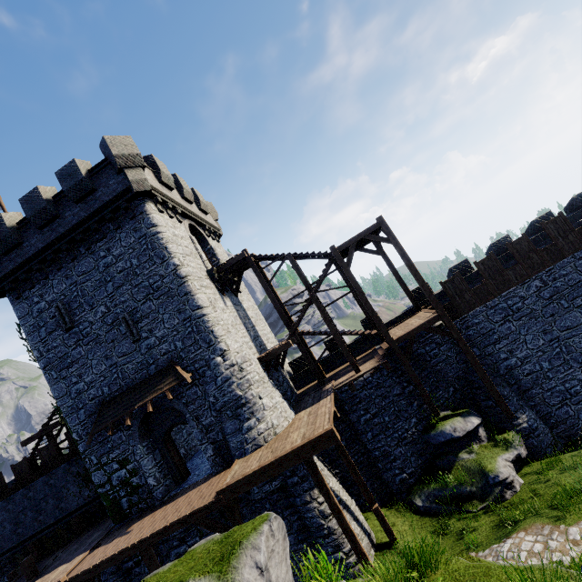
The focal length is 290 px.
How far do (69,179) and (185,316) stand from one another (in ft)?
30.2

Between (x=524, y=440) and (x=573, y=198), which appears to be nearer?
(x=524, y=440)

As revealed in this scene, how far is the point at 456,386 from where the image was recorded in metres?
15.9

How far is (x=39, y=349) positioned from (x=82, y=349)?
2.64 meters

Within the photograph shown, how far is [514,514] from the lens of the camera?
10.5 metres

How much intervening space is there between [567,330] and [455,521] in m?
11.1

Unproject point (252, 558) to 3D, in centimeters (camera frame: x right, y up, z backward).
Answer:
(-51, -350, -380)

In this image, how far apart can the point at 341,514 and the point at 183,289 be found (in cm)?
1166

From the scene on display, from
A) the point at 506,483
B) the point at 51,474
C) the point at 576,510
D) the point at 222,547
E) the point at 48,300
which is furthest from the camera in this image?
the point at 51,474

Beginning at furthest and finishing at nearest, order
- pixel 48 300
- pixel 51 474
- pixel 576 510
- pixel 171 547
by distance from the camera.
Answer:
pixel 51 474 → pixel 48 300 → pixel 171 547 → pixel 576 510

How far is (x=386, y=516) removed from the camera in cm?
1348

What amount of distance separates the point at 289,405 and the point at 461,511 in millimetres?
8850

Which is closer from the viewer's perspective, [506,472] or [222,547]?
[222,547]

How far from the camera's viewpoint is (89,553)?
1322cm

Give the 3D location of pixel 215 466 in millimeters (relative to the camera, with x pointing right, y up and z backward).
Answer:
(-3567, -8323, -13836)

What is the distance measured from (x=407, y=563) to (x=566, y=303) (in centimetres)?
1624

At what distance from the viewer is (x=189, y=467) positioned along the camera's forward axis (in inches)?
682

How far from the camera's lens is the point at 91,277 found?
15.5m

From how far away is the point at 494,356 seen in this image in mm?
15648

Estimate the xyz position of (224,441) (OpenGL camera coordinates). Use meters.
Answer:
(-3.22, -7.26, -14.04)

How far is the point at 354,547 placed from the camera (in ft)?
33.7

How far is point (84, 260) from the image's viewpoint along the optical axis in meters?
15.6
